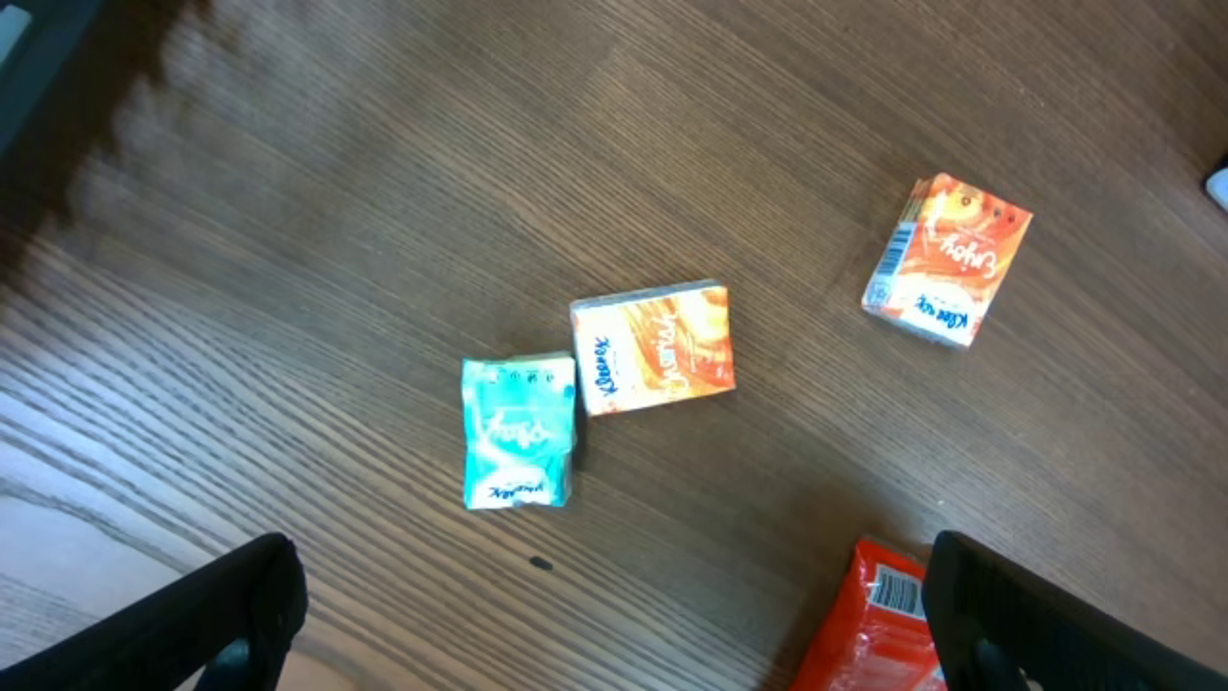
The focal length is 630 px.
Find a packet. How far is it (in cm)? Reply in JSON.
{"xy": [519, 392], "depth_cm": 27.5}
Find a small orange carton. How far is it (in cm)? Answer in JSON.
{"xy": [956, 237], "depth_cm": 29.8}
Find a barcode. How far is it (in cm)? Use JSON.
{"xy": [897, 588], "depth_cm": 32.6}
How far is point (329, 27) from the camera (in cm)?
27.2
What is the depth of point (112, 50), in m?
0.261
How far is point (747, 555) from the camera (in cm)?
34.6
